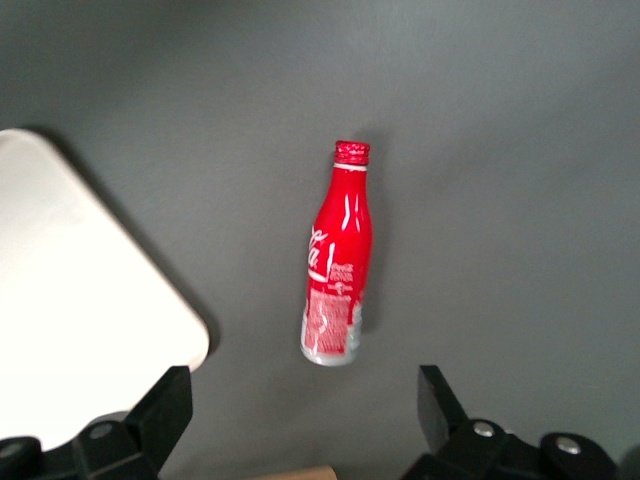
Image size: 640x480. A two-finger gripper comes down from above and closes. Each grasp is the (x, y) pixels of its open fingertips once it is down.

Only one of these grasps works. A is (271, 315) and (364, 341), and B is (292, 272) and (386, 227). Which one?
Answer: B

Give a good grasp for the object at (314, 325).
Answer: [[296, 247], [380, 255]]

